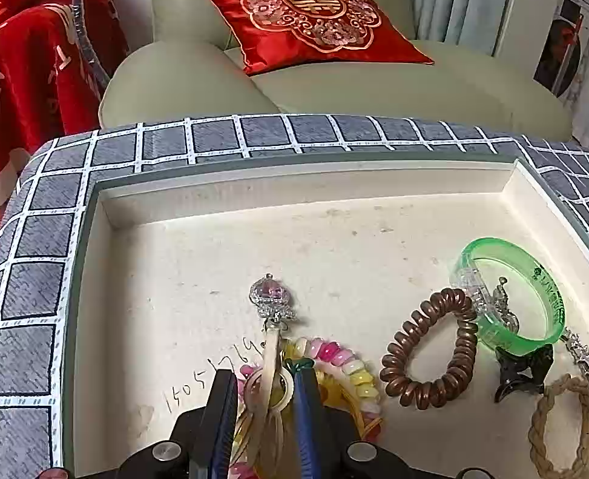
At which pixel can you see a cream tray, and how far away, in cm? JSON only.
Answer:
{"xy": [384, 227], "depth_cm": 21.7}

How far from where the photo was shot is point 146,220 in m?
0.199

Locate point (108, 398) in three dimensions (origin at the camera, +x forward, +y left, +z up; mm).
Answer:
(128, 76, -63)

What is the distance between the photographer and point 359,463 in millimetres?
70

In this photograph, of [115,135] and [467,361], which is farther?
[115,135]

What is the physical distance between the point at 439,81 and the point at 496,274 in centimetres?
60.2

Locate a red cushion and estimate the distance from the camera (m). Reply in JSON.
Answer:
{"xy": [305, 16], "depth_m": 0.678}

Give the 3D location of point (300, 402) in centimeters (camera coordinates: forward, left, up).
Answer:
(9.9, -0.2, -4.6)

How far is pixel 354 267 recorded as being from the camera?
19.2 centimetres

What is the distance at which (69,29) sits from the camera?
1.706 feet

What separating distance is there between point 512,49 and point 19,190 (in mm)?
1327

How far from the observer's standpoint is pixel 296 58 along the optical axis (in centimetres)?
65.6

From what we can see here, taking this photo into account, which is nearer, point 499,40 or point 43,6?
point 43,6

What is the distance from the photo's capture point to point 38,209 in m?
0.201

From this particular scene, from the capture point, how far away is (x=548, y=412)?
0.140 metres

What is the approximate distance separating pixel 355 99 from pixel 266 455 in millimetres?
561

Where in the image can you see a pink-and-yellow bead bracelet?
(341, 361)

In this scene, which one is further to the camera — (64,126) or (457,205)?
(64,126)

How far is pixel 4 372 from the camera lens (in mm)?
126

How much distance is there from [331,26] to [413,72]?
0.190m
